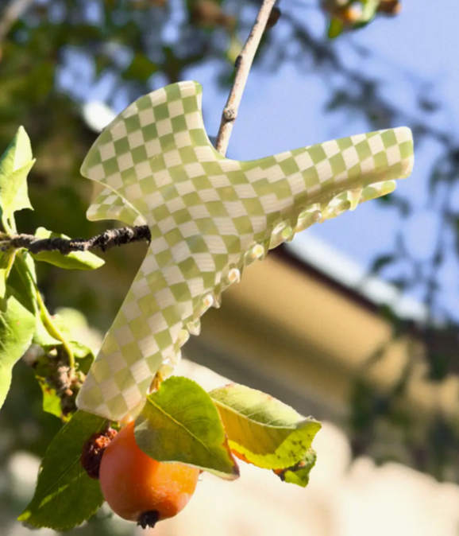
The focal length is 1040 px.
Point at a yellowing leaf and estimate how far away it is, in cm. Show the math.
Pixel: (264, 427)
Opposite edges: (209, 393), (305, 453)
Size in pixels = sqrt((305 - 209)^2 + (453 - 393)^2) = 113 px
Physical size: about 2.7 cm
Distance = focal length * physical size / size in pixels = 1040 * 2.7 / 113 = 24.8 cm
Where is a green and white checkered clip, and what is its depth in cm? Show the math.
Pixel: (206, 223)
Opposite edges: (77, 399), (403, 127)
Size in pixels = sqrt((403 - 77)^2 + (399 - 127)^2) = 425 px
Physical size: about 9.8 cm
Distance = focal length * physical size / size in pixels = 1040 * 9.8 / 425 = 24.0 cm
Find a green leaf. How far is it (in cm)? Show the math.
Pixel: (65, 479)
Opposite edges: (52, 527), (84, 413)
Size in pixels = sqrt((84 - 52)^2 + (527 - 413)^2) = 118 px
Physical size: about 3.1 cm
Distance = focal length * physical size / size in pixels = 1040 * 3.1 / 118 = 27.3 cm
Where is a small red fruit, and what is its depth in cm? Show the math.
Pixel: (143, 482)
Opposite edges: (102, 456), (183, 507)
Size in pixels = sqrt((183 - 102)^2 + (507 - 456)^2) = 96 px
Physical size: about 2.3 cm
Distance = focal length * physical size / size in pixels = 1040 * 2.3 / 96 = 24.9 cm
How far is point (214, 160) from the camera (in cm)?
24.3
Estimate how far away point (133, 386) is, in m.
0.237
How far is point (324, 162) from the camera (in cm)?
23.9
